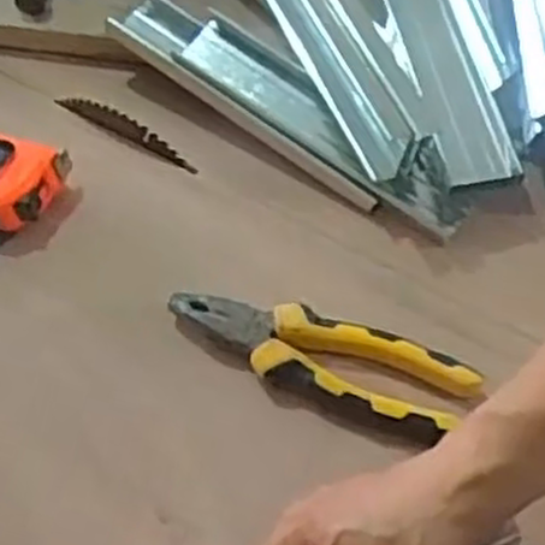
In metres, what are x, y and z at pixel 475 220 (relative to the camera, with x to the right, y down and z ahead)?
(0.141, -0.036, 0.661)

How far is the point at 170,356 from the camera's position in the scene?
0.606 metres

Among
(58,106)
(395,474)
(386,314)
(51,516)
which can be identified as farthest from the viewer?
(58,106)

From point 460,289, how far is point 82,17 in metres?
0.354

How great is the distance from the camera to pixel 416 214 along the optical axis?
658mm

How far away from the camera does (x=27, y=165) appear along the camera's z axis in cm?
64.0

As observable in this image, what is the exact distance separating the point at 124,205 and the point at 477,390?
0.268m

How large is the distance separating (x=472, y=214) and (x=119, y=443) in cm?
28.2

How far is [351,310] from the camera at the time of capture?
62.8 centimetres

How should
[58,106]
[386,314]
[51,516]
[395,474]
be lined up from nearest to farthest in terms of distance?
[395,474]
[51,516]
[386,314]
[58,106]

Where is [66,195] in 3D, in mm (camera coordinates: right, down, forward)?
(-144, -54, 666)

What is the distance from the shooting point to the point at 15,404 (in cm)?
58.8

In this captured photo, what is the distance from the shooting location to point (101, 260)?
2.088 ft

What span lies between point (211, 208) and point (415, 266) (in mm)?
146

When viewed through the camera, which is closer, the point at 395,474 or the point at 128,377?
the point at 395,474

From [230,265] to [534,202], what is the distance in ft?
0.716

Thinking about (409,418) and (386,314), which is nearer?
(409,418)

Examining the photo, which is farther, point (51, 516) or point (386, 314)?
point (386, 314)

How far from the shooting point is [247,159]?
0.685 metres

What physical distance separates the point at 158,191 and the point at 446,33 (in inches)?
9.28

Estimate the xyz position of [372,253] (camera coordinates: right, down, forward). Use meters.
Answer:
(0.068, -0.013, 0.647)

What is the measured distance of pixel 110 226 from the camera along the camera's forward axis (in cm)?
65.3

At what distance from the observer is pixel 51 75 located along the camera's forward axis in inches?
28.49
